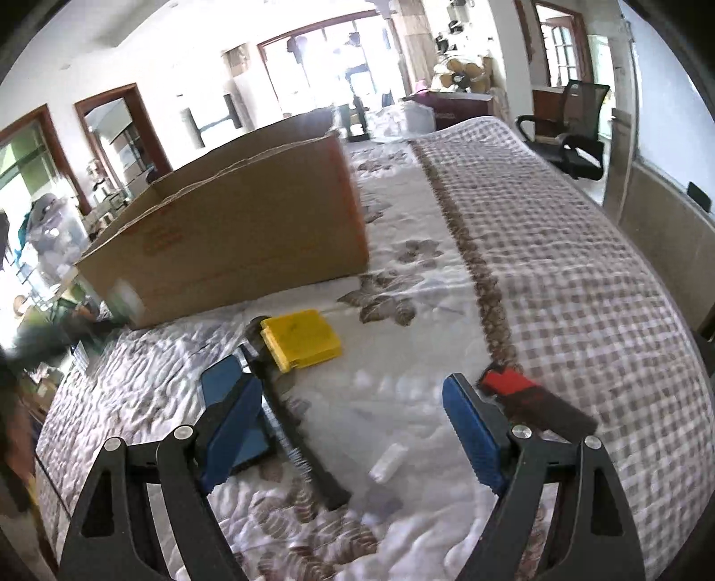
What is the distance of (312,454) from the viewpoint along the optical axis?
12.8 cm

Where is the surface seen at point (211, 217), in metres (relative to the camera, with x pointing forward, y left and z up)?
(0.185, 0.106, 0.065)

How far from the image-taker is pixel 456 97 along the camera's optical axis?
1.497ft

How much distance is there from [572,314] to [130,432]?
1.235 ft

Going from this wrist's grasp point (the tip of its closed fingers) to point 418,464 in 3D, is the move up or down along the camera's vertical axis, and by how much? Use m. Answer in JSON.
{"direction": "down", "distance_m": 0.047}

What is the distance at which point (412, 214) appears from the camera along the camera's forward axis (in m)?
0.285

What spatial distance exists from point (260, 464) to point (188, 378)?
110 mm

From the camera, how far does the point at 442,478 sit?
11.1cm

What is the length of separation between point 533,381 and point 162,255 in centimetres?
30.0

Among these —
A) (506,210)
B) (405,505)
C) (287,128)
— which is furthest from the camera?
(287,128)

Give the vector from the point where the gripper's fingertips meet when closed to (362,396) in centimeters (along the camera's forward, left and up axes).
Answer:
(2.8, -0.7, -1.9)

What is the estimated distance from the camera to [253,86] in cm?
318.9

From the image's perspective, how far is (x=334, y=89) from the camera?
3483 mm

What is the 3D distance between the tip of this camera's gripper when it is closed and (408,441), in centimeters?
4.9

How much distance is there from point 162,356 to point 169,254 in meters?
0.106

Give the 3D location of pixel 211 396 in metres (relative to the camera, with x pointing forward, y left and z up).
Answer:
(0.171, 0.099, -0.067)

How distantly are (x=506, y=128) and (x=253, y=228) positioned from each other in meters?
0.467

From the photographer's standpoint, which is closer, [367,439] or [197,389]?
[367,439]

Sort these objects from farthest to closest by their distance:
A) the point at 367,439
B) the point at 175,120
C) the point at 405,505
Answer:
the point at 175,120
the point at 367,439
the point at 405,505

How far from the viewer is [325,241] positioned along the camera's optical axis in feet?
0.685

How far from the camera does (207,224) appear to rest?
0.618 feet

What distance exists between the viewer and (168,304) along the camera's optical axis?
0.817 feet

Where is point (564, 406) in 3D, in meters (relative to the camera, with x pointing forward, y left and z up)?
(0.106, -0.115, -0.055)

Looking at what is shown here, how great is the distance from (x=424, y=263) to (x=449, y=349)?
0.272 ft

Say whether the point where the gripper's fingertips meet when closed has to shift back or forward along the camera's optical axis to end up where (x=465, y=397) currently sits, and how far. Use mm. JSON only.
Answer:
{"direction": "back", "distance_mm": 43}

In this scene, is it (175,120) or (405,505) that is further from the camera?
(175,120)

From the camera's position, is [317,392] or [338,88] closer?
[317,392]
